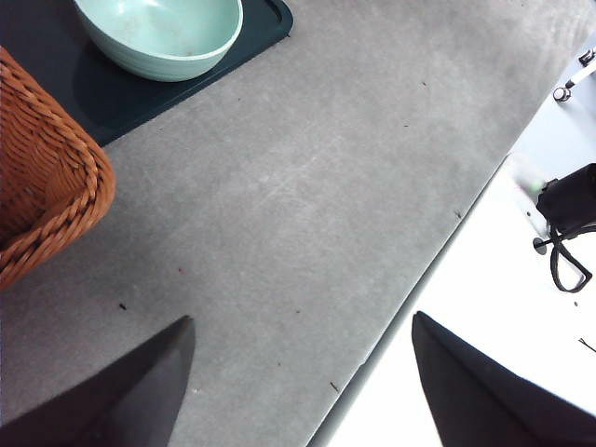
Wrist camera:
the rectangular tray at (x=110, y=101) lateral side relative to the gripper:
Left.
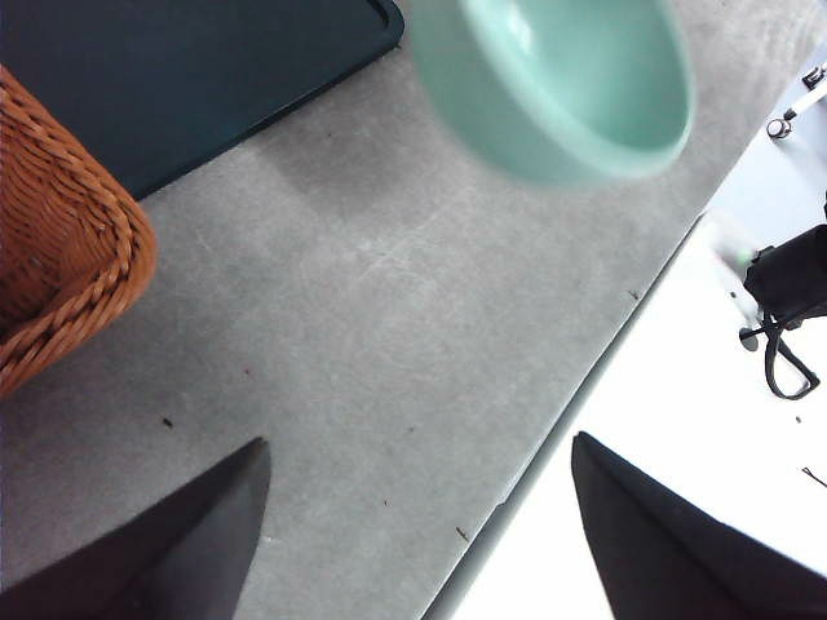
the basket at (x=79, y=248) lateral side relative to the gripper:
Left.
